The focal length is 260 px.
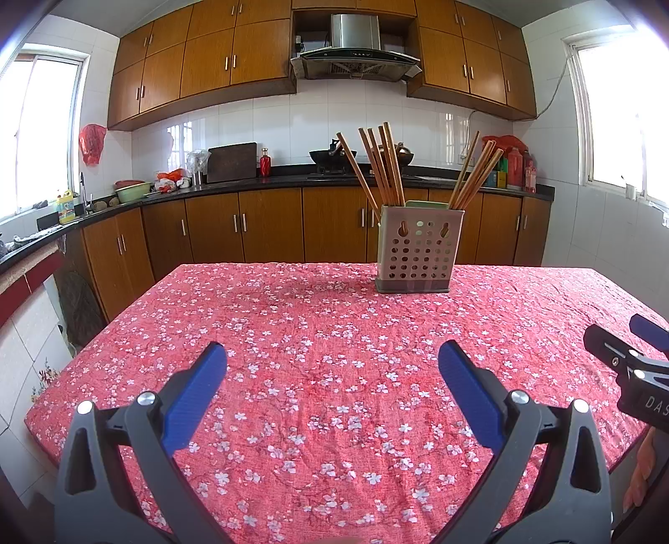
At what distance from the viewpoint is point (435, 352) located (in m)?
0.272

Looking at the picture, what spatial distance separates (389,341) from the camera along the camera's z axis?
29.7 centimetres

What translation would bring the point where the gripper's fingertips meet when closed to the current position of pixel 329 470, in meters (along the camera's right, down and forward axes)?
(-0.003, 0.110, 0.017)

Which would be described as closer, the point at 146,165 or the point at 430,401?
the point at 430,401

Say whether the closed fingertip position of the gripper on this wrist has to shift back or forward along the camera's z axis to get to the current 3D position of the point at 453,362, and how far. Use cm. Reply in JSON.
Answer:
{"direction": "back", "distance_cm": 3.6}

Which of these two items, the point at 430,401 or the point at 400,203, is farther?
the point at 400,203

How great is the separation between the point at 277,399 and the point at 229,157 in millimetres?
1975

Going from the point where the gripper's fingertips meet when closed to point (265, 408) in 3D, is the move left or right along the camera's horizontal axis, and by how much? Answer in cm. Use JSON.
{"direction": "left", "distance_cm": 6.1}

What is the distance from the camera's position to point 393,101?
1.672 meters

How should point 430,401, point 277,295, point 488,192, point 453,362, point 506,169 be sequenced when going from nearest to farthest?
point 453,362
point 430,401
point 277,295
point 488,192
point 506,169

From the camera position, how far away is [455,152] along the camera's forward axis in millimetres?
1833

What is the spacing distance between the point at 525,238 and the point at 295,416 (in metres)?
2.044

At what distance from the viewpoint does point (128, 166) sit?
1.661 metres

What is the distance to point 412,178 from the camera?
1.502 meters

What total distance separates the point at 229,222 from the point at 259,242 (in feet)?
0.736

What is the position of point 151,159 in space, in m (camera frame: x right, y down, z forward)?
(-1.649, -1.028, 1.727)

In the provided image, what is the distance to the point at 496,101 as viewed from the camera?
133.0cm

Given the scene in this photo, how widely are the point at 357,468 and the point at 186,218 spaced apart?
164.8 cm

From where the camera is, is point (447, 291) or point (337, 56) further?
point (337, 56)

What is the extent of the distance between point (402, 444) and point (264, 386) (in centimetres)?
13.8

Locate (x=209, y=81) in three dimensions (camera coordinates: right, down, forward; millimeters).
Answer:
(-849, -1305, 1236)

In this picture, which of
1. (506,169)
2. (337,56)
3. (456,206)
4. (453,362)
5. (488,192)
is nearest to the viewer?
(453,362)

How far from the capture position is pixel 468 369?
0.270 ft

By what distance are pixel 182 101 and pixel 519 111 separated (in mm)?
2607

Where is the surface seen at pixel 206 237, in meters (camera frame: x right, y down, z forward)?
(-0.798, -0.224, 1.463)

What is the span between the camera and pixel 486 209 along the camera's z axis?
1461 mm

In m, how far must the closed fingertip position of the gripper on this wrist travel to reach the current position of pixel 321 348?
0.165
